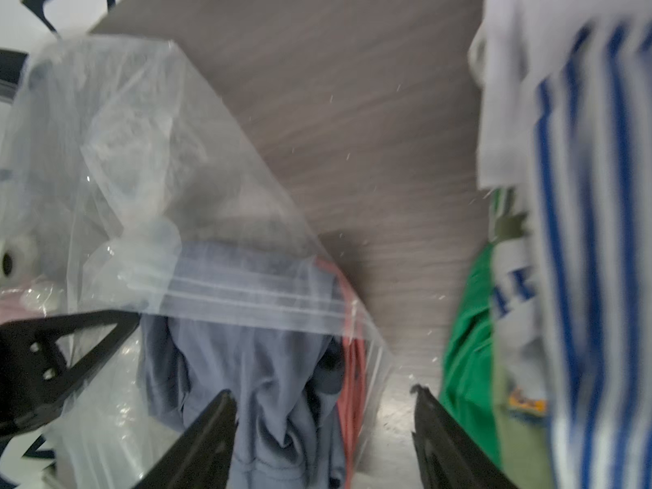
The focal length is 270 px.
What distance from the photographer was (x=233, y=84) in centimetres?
27.6

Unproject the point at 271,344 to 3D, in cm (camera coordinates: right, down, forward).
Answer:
(-3.7, 6.4, 18.9)

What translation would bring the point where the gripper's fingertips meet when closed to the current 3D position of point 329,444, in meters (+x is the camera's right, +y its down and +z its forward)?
(-0.001, 0.077, 0.093)

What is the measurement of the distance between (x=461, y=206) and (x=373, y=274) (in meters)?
0.076

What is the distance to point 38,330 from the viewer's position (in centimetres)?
20.7

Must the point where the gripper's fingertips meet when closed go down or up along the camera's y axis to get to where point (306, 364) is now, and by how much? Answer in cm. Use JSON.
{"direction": "down", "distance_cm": 2.4}

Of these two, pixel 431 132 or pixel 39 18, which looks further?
pixel 39 18

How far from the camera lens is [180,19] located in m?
0.314

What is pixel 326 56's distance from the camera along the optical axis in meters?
0.220

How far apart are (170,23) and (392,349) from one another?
40.5 cm

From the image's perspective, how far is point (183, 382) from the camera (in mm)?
254

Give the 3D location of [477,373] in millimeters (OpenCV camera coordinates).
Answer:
(87, 69, 154)

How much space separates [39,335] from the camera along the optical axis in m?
0.207

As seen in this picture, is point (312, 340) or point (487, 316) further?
point (312, 340)

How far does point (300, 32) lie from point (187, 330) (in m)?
0.254

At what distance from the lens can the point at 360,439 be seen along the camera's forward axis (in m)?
0.221

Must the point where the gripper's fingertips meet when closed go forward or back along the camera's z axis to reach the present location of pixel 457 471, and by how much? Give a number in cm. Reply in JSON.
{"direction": "back", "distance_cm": 2.7}

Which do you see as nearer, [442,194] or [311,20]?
[442,194]

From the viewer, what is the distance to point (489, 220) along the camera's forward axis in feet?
0.544

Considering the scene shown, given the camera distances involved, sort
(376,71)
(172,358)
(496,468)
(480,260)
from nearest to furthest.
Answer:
(496,468) < (480,260) < (376,71) < (172,358)

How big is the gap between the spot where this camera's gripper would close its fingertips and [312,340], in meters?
0.092

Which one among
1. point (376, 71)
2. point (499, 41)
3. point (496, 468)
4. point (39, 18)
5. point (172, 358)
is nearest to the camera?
point (496, 468)

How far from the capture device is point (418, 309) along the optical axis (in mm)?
193

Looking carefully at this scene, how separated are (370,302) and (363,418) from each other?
8.8 cm

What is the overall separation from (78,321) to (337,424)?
214 millimetres

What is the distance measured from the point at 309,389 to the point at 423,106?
0.196 meters

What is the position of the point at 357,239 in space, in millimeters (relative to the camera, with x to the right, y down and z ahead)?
(25, -4, 214)
